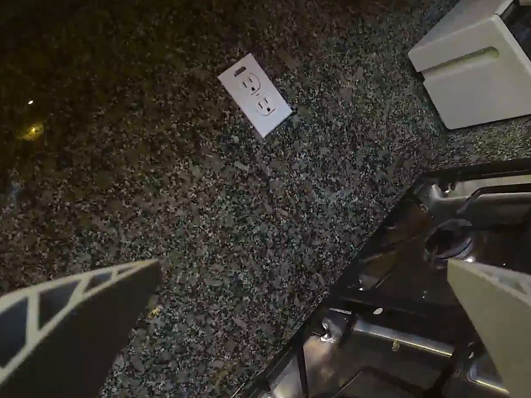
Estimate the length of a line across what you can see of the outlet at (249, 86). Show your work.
Actual size ≈ 11.1 cm
Edges: (233, 64), (277, 124)
Apparent size = √((277 − 233)² + (124 − 64)²) = 74 px
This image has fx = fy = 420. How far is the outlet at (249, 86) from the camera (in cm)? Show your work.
Depth = focal length × actual size ÷ apparent size = 420 × 11.1 ÷ 74 = 63.0 cm
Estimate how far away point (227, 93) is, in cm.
60.4
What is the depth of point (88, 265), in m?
0.484
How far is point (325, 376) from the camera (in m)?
0.467
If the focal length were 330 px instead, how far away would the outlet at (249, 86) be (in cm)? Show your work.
Depth = focal length × actual size ÷ apparent size = 330 × 11.1 ÷ 74 = 49.5 cm
